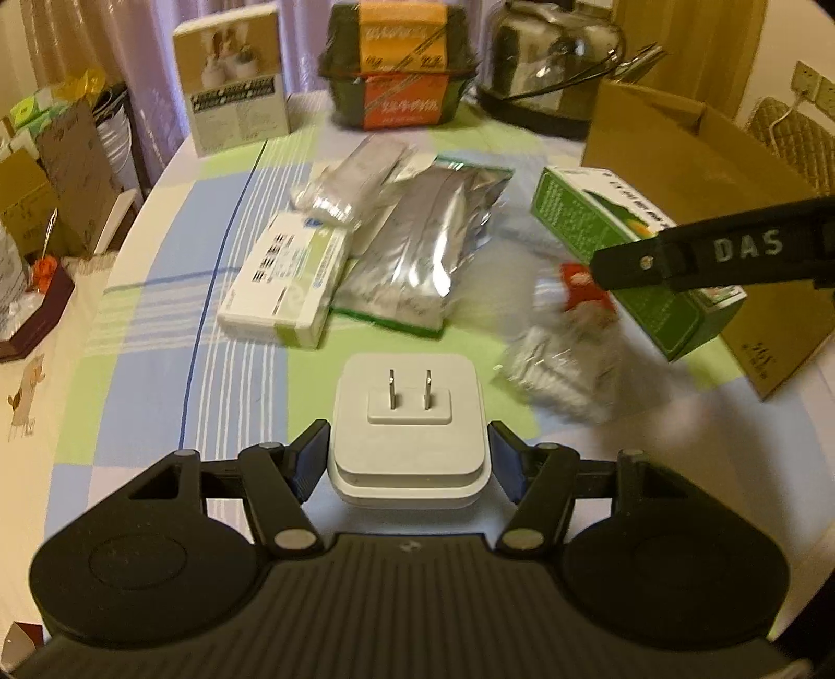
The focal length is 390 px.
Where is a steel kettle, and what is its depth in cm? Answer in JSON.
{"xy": [549, 55], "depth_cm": 39.7}
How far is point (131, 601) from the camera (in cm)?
3.6
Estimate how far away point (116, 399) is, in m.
0.217
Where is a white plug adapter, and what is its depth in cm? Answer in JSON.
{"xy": [410, 428], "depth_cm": 13.4}
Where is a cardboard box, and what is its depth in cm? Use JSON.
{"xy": [677, 149], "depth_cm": 25.4}
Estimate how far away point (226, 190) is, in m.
0.370
